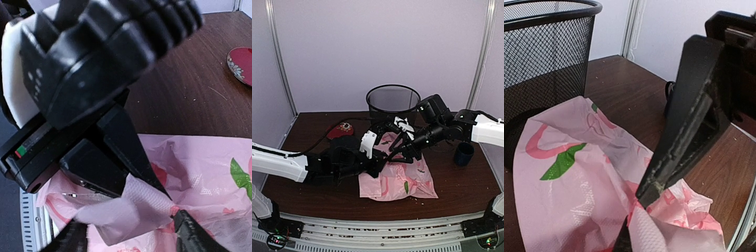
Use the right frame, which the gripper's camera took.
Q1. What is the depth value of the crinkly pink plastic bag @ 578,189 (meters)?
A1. 0.101 meters or so.

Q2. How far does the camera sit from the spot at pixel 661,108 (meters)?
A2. Estimated at 0.512 meters.

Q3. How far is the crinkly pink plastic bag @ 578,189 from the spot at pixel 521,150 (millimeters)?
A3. They're about 65 millimeters apart.

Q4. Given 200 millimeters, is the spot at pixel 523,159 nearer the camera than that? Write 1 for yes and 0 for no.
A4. 1

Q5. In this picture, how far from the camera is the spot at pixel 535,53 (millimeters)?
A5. Roughly 148 millimeters from the viewpoint.

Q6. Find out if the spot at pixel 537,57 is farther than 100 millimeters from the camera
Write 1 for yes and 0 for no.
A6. 1

